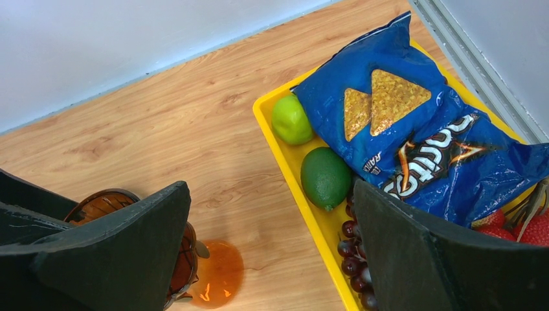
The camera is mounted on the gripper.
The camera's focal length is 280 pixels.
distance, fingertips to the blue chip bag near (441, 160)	21.0 centimeters.
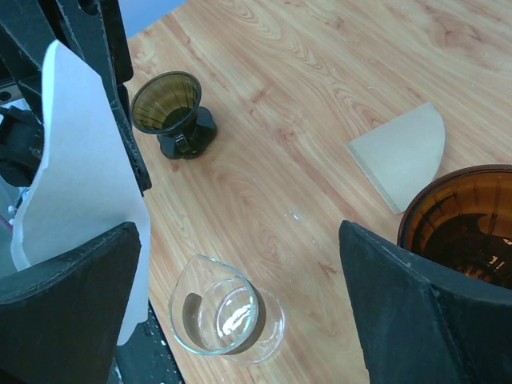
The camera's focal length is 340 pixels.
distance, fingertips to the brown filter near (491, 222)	17.2 centimeters.
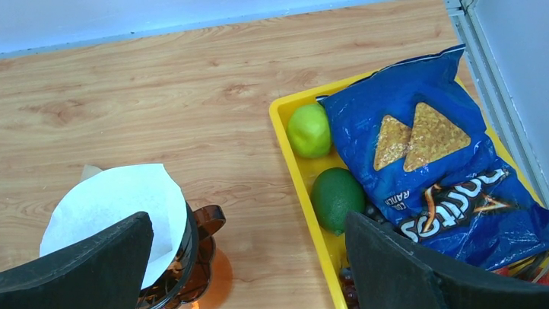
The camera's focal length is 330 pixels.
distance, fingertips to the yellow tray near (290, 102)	32.6 centimeters.
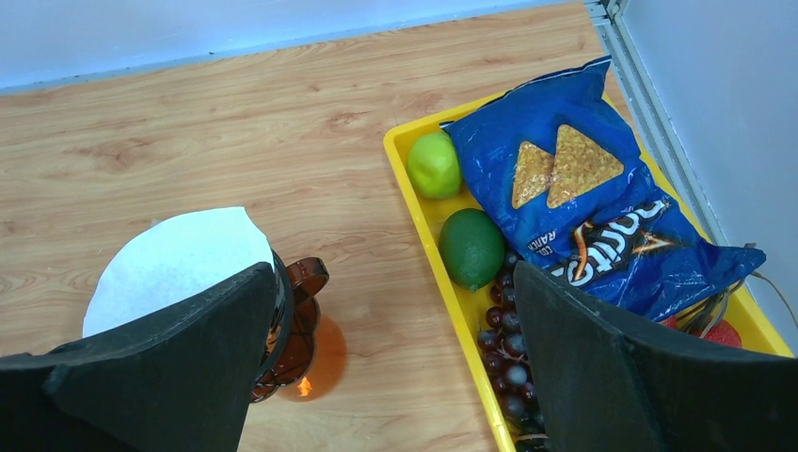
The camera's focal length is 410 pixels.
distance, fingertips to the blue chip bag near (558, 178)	24.9 centimeters.
